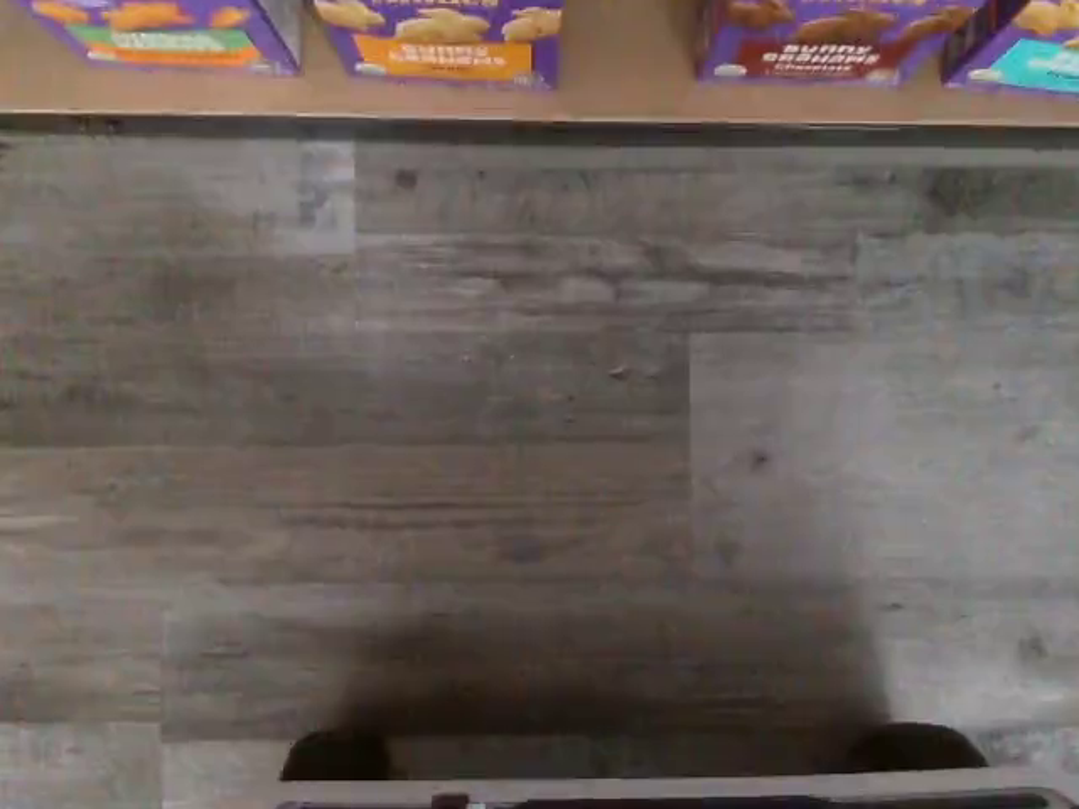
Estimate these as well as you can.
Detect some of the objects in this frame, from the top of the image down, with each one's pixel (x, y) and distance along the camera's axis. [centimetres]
purple snack box: [509, 42], 60.5 cm
purple snack box: [877, 42], 61.4 cm
purple snack box: [1010, 44], 62.5 cm

